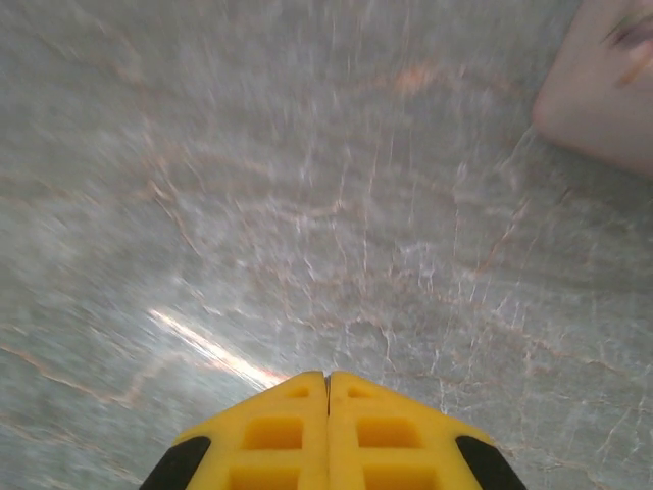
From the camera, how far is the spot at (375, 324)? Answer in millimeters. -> 205 millimeters.
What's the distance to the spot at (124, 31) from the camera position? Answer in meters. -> 0.225 meters.
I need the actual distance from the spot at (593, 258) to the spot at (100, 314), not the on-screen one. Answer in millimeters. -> 265 millimeters.
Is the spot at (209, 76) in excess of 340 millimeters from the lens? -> No.
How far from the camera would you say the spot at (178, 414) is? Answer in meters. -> 0.224 meters.
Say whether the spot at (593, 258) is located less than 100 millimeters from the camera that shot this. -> No.
